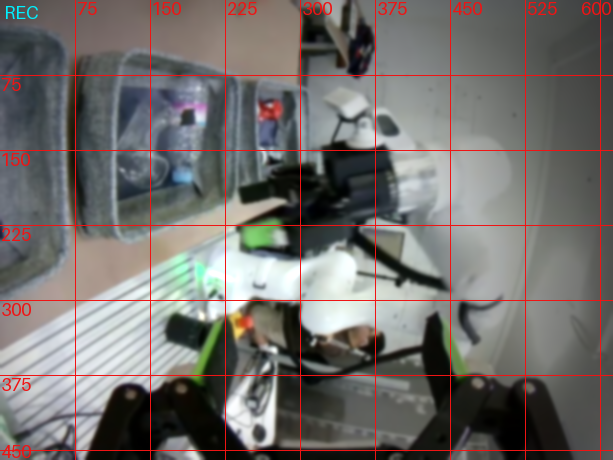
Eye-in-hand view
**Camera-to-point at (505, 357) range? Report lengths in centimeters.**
Roughly 337.9 cm

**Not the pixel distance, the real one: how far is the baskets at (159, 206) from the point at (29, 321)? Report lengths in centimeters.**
Roughly 26.8 cm

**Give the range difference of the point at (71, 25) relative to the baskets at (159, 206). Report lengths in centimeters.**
Roughly -22.8 cm

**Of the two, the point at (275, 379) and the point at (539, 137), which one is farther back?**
The point at (539, 137)

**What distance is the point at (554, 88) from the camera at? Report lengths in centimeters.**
Roughly 263.1 cm

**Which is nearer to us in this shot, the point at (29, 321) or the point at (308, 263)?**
The point at (29, 321)

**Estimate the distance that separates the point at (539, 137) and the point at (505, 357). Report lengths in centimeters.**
Roughly 245.1 cm

